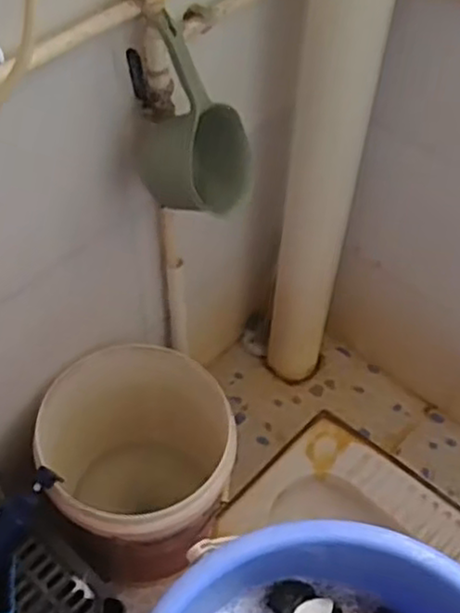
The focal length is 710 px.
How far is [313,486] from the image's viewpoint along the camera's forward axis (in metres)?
1.402

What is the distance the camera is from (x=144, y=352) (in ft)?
3.942

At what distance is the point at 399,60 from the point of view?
1002 mm

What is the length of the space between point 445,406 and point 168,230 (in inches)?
27.69

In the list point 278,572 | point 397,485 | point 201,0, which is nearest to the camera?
point 278,572

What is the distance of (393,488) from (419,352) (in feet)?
0.891

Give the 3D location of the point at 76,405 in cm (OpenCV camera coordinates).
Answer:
(-25.7, 16.6, 116.2)

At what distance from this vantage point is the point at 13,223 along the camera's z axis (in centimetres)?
87.9

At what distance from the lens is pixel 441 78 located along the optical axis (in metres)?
1.009

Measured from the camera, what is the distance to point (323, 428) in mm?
1464

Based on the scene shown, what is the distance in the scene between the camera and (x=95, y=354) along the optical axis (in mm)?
1144

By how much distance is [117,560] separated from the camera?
4.006 ft

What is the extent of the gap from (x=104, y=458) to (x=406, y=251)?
65.5 cm

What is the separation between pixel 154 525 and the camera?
1014 millimetres

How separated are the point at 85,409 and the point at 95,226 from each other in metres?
0.343

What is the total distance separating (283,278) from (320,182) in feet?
0.905

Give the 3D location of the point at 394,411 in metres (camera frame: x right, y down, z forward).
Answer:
(0.335, 0.216, 1.467)

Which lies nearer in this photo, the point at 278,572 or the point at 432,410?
the point at 278,572

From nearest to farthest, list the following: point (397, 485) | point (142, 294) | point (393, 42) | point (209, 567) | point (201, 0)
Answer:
point (209, 567)
point (201, 0)
point (393, 42)
point (142, 294)
point (397, 485)

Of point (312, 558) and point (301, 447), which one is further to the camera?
point (301, 447)

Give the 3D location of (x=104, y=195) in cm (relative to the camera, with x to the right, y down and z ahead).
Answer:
(-17.6, -15.4, 97.8)

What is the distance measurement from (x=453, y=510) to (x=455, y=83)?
78.1cm

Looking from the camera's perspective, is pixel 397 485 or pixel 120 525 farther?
pixel 397 485
